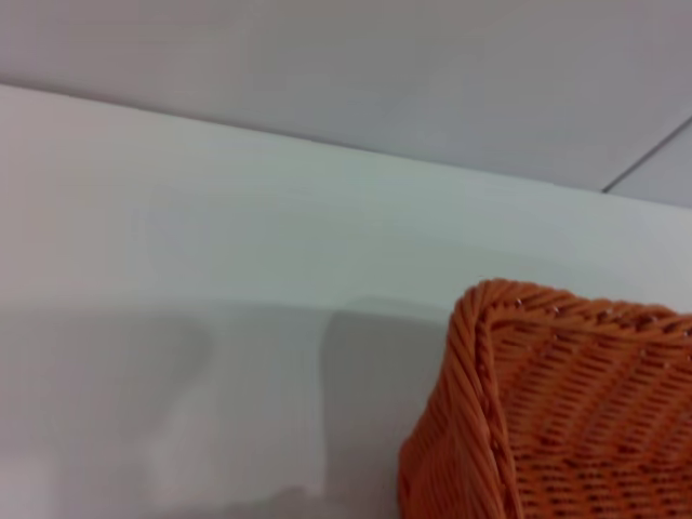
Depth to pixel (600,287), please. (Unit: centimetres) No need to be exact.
41 centimetres
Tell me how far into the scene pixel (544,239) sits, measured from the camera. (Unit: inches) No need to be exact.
16 inches
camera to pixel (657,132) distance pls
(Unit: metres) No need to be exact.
0.41 metres
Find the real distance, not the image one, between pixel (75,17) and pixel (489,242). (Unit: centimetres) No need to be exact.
25 centimetres
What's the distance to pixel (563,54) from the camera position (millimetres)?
342 millimetres
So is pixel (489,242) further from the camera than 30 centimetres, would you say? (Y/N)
Y
